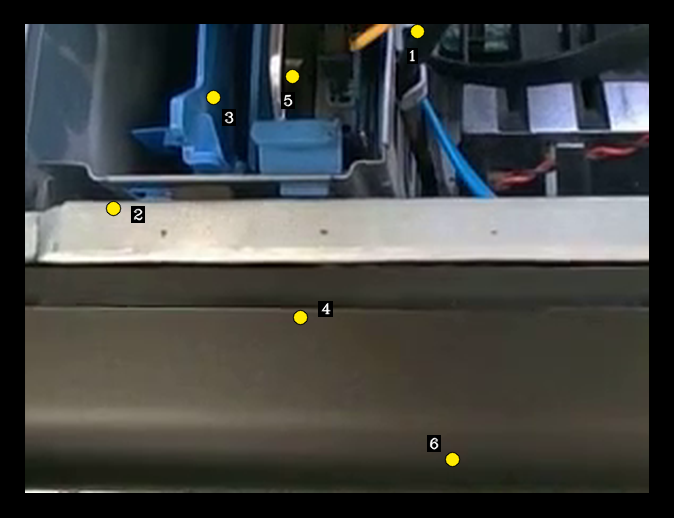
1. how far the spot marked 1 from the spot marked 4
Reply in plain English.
They're about 8.0 cm apart.
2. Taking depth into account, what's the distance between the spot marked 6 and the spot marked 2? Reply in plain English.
They're about 7.2 cm apart.
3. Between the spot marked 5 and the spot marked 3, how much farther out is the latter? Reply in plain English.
About 2.6 cm further away.
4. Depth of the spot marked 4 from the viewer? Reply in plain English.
That's 13.9 cm.
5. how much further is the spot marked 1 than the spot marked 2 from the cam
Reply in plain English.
Roughly 3.6 cm.
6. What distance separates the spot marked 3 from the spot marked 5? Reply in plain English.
That's roughly 3.2 cm.
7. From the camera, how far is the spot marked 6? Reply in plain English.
Maybe 13.5 cm.
